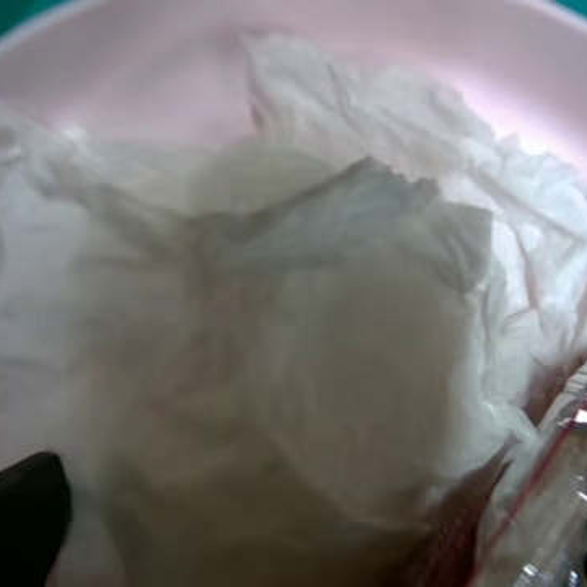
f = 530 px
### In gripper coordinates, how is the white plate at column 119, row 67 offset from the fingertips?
left 3.3 cm; up 6.8 cm; forward 2.5 cm

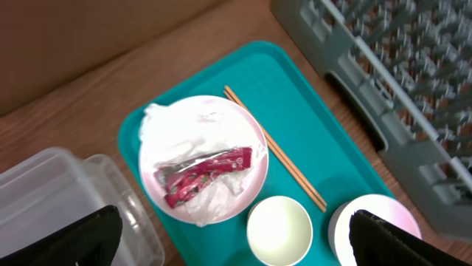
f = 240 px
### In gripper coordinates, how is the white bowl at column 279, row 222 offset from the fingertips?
right 5.0 cm; down 14.3 cm; forward 13.5 cm

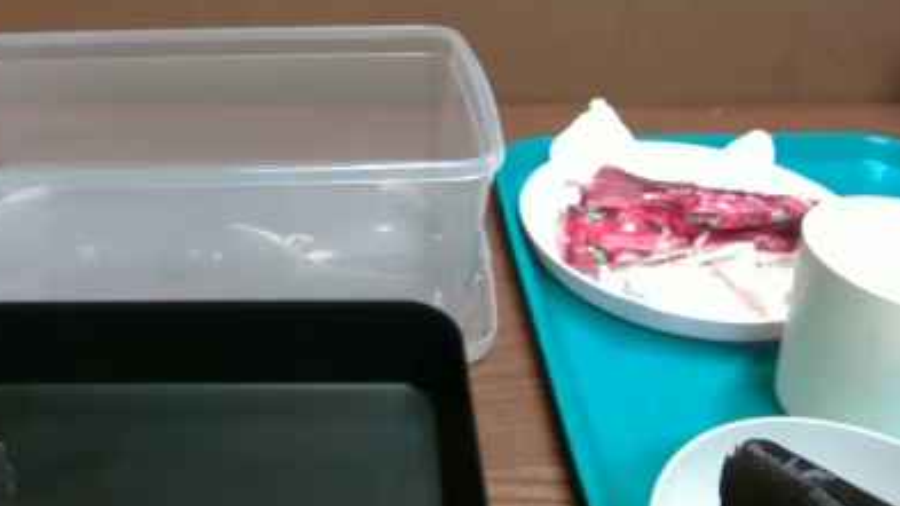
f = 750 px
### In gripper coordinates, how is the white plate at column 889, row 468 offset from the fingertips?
right 17.0 cm; down 11.1 cm; forward 10.8 cm

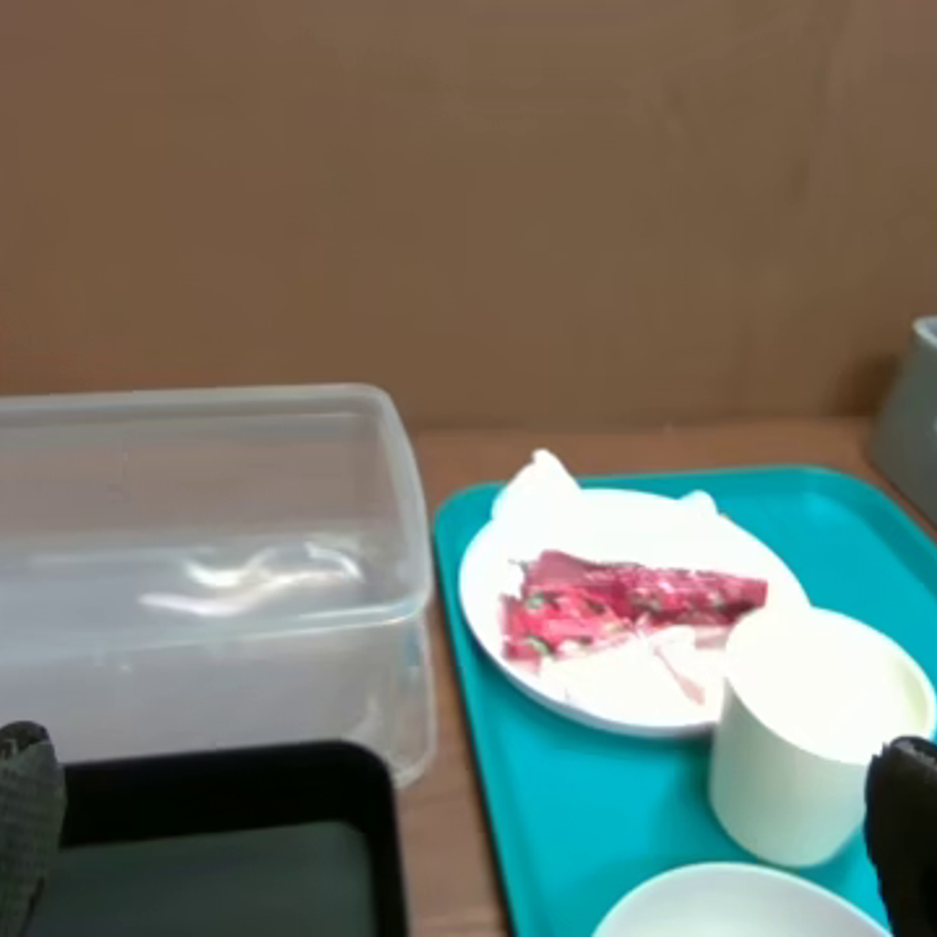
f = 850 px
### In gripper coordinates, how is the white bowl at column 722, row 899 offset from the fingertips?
right 9.0 cm; down 19.3 cm; forward 12.9 cm

